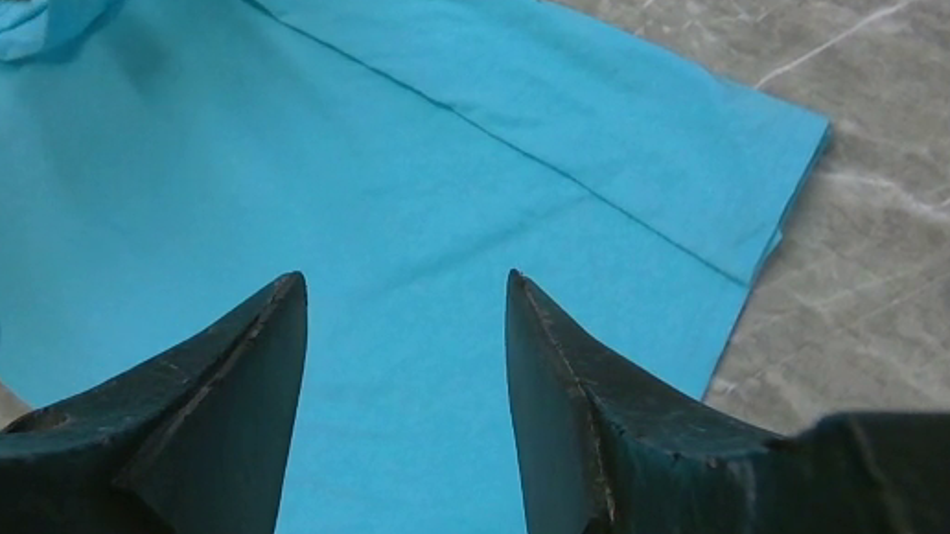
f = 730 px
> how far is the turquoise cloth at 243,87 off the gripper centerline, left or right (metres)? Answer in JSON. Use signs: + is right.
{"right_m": -0.110}
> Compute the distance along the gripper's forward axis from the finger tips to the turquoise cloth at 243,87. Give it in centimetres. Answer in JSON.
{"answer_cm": 25.6}
